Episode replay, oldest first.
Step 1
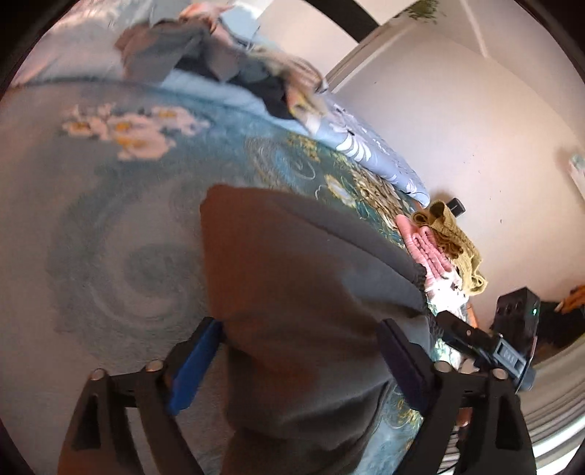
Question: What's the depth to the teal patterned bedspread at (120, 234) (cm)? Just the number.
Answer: 13.4

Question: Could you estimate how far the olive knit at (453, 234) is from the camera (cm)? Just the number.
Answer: 41.5

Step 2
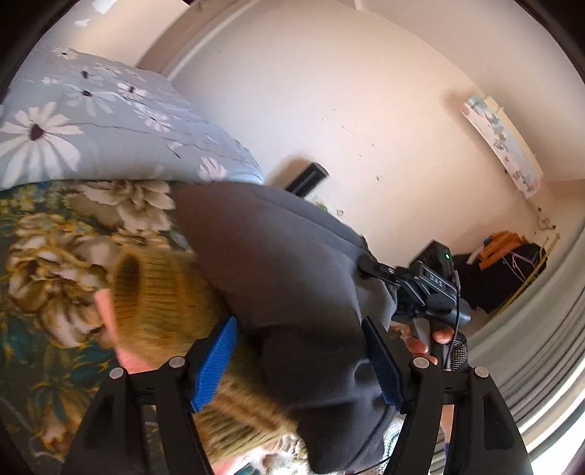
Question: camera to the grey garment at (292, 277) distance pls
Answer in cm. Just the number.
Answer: 11.7

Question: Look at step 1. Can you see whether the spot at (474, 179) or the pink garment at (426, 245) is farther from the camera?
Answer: spot at (474, 179)

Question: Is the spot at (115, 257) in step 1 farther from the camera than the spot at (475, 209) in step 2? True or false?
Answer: false

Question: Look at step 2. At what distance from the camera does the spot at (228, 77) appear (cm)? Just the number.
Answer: 166.7

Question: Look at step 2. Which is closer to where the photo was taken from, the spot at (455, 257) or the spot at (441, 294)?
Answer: spot at (441, 294)

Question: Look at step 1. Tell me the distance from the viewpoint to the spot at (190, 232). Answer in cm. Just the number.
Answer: 17.7

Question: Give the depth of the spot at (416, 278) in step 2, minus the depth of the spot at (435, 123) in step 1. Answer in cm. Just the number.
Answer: -147.0

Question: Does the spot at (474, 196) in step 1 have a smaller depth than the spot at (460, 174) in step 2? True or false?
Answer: false

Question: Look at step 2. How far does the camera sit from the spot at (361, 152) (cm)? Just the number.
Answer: 151.3

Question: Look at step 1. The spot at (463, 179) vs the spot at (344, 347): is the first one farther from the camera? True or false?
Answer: true

